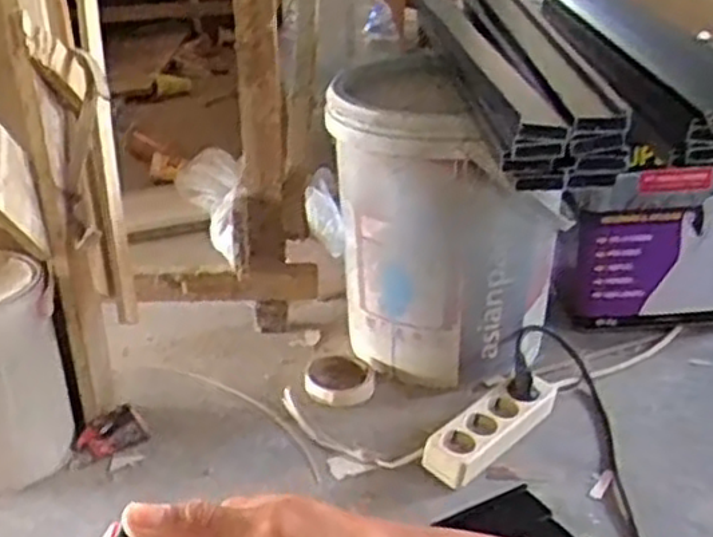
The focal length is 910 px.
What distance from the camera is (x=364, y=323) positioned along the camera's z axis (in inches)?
46.54

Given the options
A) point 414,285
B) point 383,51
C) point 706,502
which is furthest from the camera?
point 383,51

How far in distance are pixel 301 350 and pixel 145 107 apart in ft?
4.48

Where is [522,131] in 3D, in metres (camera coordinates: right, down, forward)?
(0.139, -0.115, 0.783)

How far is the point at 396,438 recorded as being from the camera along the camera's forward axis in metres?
1.09

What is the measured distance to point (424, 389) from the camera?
45.97 inches

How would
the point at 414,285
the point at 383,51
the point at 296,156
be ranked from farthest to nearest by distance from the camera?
1. the point at 383,51
2. the point at 296,156
3. the point at 414,285

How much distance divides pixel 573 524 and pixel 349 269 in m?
0.43

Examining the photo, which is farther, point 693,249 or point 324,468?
point 693,249

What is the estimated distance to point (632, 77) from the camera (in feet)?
3.42

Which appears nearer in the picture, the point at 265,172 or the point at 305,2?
the point at 265,172

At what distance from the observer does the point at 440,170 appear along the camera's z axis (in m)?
1.02

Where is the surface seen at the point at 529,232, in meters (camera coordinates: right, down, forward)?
(0.200, -0.041, 1.075)

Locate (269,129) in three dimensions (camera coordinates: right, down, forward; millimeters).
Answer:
(-117, -185, 1214)

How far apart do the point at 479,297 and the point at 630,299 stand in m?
0.25

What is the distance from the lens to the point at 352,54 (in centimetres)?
181.9

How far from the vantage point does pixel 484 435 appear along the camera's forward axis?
1.02 metres

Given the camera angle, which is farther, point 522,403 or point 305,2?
point 305,2

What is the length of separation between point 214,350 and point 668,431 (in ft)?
1.92

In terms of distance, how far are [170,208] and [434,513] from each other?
93.2 cm

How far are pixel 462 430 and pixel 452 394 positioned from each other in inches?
4.33

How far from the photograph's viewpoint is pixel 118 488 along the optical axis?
99.6 cm

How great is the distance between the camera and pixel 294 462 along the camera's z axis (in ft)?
3.42
